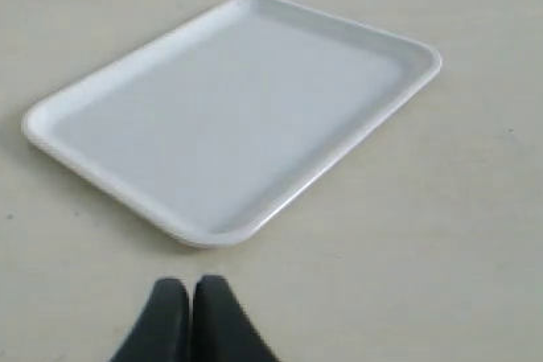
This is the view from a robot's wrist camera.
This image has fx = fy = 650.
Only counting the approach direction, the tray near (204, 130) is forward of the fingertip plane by 307 millimetres.
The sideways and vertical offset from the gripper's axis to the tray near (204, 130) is 10 millimetres to the right and 67 millimetres down.
